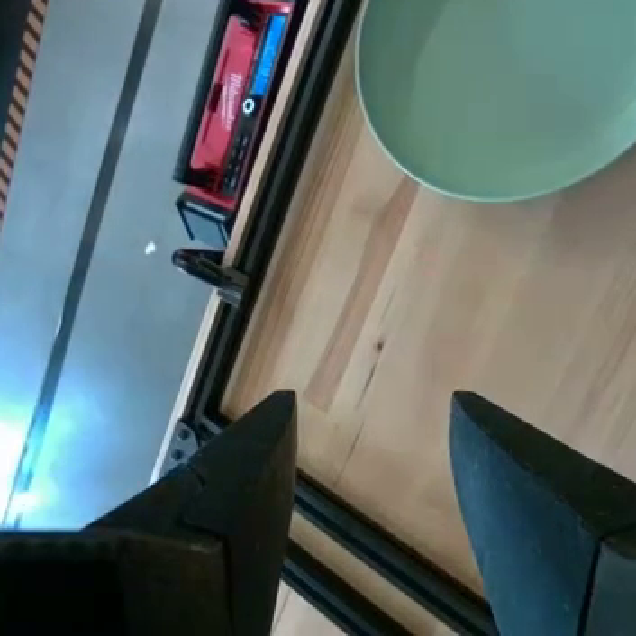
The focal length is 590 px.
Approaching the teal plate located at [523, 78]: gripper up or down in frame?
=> Up.
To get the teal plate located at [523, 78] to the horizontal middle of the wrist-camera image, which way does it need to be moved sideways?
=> Left.
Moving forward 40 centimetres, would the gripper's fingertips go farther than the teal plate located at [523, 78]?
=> Yes.
